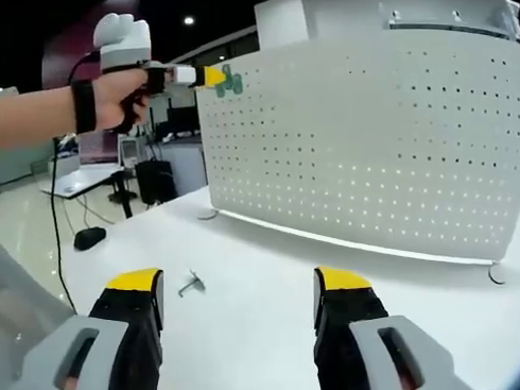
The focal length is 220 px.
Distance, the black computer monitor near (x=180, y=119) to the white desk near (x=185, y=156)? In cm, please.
~77.7 cm

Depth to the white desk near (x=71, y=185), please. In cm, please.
~63.9 cm

